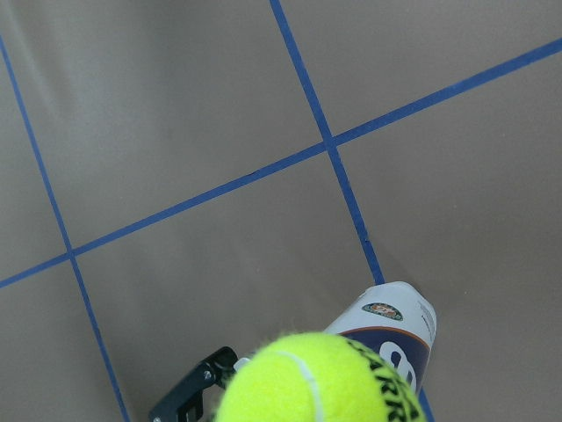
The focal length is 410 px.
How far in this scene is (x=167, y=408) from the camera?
244 mm

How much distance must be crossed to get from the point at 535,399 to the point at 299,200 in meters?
0.28

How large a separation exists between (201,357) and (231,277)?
0.11 m

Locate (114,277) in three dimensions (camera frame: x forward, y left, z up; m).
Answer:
(0.532, 0.219, -0.089)

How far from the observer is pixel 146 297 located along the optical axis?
0.52 metres

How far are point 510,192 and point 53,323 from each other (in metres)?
0.61

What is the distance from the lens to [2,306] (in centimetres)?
62.6

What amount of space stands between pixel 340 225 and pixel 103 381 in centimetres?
40.6

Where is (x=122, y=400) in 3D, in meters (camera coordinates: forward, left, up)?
(0.550, 0.216, -0.260)

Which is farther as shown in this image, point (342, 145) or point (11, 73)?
point (11, 73)

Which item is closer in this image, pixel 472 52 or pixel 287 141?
pixel 472 52

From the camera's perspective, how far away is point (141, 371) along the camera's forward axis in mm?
532

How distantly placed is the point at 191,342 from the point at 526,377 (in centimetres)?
35.7

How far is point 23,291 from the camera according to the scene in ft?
1.98

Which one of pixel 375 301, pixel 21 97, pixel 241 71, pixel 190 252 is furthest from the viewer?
pixel 21 97

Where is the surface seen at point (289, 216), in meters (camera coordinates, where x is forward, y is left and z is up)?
(0.432, -0.009, -0.008)

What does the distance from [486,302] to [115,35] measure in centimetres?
50.4

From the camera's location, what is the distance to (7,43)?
561mm

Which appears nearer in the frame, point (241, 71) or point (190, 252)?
point (241, 71)

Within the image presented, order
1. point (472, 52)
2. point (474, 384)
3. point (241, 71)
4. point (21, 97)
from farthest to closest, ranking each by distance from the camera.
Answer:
point (21, 97) > point (241, 71) > point (474, 384) > point (472, 52)

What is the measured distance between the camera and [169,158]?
481 mm

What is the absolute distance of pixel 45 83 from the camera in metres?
0.54

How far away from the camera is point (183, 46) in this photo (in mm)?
457
